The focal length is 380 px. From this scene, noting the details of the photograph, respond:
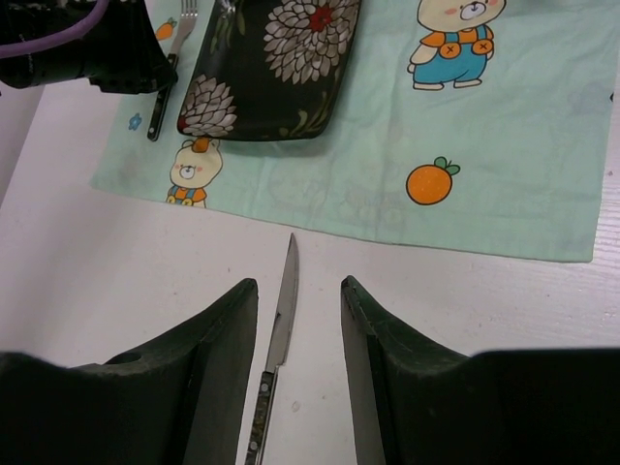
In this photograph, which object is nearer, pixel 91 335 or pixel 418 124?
pixel 418 124

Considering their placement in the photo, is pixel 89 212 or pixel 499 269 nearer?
pixel 499 269

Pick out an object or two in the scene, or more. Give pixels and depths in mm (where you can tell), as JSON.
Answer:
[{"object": "plate", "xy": [271, 68], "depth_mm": 399}, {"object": "fork", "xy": [160, 97]}]

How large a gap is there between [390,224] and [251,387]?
0.599 ft

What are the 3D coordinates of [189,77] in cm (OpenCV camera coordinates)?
(-15.2, -19.5, 47.2)

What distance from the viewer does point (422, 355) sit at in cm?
7.3

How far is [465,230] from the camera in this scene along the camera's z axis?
0.908 ft

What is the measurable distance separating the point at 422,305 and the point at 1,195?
0.718 metres

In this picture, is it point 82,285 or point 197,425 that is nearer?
point 197,425

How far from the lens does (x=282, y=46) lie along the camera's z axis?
1.310 ft

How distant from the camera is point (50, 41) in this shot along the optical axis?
0.302 meters

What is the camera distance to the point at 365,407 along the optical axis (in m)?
0.077

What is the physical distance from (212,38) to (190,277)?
272mm

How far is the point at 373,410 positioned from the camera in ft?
0.219

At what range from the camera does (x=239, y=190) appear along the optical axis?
389 millimetres

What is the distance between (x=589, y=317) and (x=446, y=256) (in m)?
0.093

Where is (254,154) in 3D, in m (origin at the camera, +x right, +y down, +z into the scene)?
(-0.059, -0.082, 0.391)

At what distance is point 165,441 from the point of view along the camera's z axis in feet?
0.201
